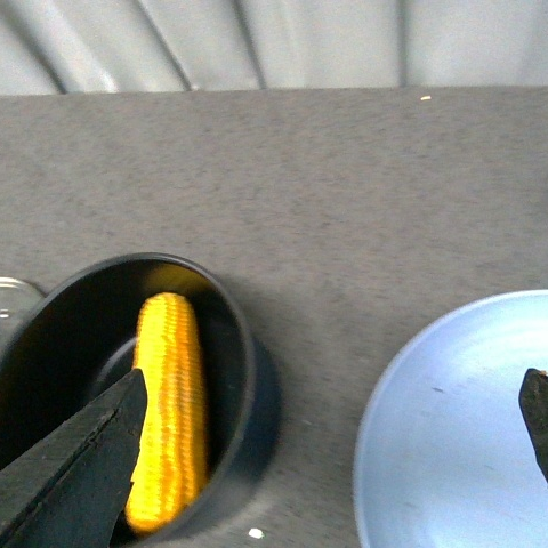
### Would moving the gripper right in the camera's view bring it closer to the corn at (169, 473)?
No.

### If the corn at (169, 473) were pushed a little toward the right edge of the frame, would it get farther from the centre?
No.

